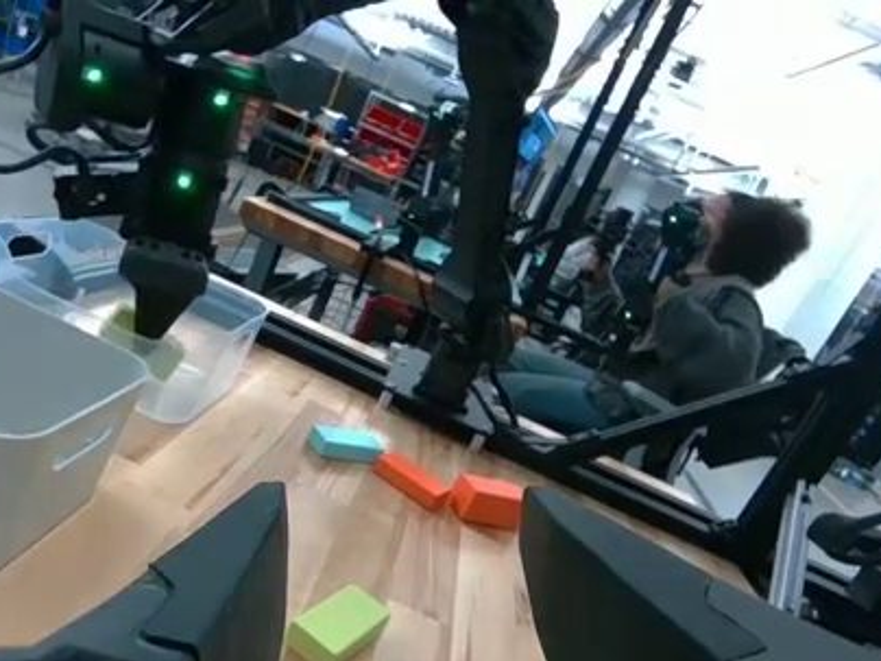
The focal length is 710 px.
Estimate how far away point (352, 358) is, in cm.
80.5
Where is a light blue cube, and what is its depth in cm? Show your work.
Location: (339, 443)
Edge pixels: (308, 440), (384, 448)
Size in the image = sqrt((384 - 308)**2 + (448 - 440)**2) = 76 px
Physical size ~ 6.6 cm
Depth = focal length * physical size / size in the image = 710 * 6.6 / 76 = 61.7 cm
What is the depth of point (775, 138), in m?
3.969
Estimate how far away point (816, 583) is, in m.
0.708
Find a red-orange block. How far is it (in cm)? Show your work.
Location: (402, 472)
Edge pixels: (380, 459), (443, 501)
Size in the image = sqrt((443 - 380)**2 + (501 - 459)**2) = 76 px
Physical size ~ 6.3 cm
Depth = focal length * physical size / size in the image = 710 * 6.3 / 76 = 58.9 cm
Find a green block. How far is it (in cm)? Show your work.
Location: (334, 631)
Edge pixels: (319, 605), (356, 651)
Size in the image = sqrt((356 - 319)**2 + (651 - 605)**2) = 59 px
Physical size ~ 3.0 cm
Depth = focal length * physical size / size in the image = 710 * 3.0 / 59 = 36.1 cm
